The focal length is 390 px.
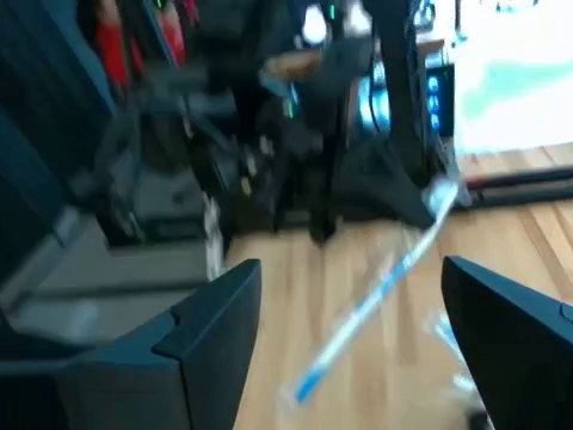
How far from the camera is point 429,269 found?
0.58 metres

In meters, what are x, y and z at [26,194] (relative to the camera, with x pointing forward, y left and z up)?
(2.422, 1.521, 0.124)

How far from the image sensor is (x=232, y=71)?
0.877 feet

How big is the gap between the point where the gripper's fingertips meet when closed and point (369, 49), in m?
0.17

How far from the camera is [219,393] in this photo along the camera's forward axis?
0.07 m

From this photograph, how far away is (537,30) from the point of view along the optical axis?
3.06m

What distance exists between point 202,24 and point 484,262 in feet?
1.65

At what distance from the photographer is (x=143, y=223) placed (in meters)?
0.83

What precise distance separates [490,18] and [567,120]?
6.504 feet

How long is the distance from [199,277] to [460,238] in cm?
45.1

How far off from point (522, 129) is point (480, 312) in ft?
8.11

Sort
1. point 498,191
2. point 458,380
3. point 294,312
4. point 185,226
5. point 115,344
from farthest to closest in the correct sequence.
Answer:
1. point 185,226
2. point 498,191
3. point 294,312
4. point 458,380
5. point 115,344

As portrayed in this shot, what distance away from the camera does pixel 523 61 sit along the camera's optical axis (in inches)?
106.80

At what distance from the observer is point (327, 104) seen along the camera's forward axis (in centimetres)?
24.7

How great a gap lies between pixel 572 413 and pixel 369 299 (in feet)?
1.72

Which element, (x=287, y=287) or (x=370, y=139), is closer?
(x=370, y=139)

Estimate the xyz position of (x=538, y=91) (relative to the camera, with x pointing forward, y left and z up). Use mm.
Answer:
(2356, -1641, 804)

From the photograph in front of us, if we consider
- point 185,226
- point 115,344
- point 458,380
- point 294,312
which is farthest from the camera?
point 185,226

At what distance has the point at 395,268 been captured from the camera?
59.8 cm

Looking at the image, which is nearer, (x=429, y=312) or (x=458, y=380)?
(x=458, y=380)

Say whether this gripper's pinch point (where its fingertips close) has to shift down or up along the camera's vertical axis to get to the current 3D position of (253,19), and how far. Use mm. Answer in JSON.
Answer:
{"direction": "up", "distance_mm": 149}

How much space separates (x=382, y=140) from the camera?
254mm

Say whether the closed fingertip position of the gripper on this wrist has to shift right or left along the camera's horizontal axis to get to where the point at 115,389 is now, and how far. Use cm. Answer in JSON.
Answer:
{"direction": "left", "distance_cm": 3.9}

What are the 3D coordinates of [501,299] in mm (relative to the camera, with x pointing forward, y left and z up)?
(76, -44, -17)

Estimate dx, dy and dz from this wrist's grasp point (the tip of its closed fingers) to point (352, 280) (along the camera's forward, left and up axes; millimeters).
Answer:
(498, -84, -85)

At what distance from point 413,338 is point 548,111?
232.4 cm

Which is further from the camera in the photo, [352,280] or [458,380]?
[352,280]
